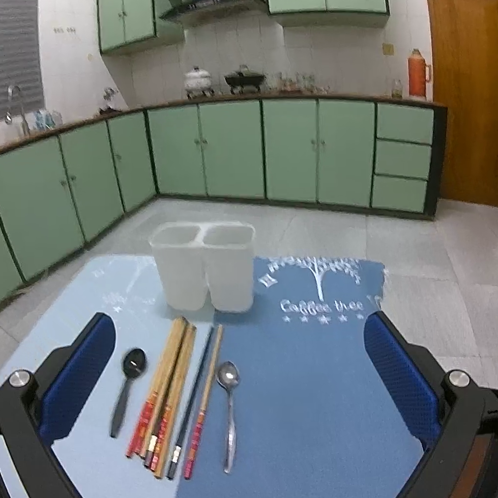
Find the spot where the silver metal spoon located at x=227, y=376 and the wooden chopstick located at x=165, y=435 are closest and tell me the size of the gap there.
4.2 cm
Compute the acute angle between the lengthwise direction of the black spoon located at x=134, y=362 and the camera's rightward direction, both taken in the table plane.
84 degrees
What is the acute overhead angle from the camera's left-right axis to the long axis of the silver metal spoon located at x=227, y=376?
89 degrees
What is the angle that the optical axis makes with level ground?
31 degrees
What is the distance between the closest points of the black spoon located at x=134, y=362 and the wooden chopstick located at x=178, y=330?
1.6 cm
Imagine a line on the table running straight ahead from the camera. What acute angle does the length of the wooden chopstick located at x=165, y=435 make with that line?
4 degrees
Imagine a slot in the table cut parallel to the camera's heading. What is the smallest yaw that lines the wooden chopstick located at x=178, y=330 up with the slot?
7 degrees
